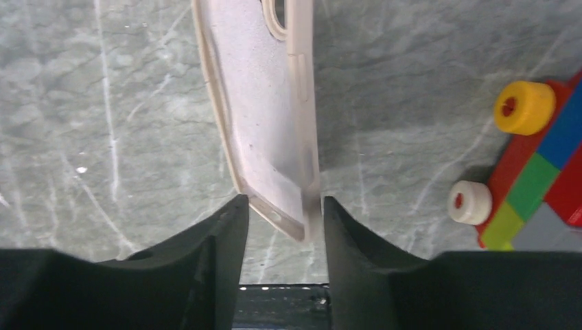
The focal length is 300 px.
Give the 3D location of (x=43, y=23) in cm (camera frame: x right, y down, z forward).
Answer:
(-14.1, -7.8, 16.5)

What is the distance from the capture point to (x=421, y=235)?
226 mm

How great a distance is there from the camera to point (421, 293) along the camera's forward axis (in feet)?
0.12

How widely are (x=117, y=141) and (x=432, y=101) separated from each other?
0.20 metres

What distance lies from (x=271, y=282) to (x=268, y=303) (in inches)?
1.22

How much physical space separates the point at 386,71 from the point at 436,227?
0.413ft

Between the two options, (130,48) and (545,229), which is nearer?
(545,229)

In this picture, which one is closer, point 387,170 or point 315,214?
point 315,214

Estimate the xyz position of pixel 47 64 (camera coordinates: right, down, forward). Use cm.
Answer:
(-15.0, -6.0, 17.7)

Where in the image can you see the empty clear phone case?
(264, 102)

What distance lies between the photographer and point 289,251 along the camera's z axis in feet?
0.81

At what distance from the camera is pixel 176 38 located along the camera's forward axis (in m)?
0.16

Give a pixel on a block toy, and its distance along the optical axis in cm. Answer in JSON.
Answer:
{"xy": [542, 157], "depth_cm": 14.7}

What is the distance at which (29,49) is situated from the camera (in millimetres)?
173

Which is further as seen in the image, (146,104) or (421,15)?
(146,104)

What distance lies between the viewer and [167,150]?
0.668ft

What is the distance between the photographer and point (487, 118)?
0.572ft

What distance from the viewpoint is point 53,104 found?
19.1 cm

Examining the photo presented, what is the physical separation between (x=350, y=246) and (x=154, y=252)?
0.05 m
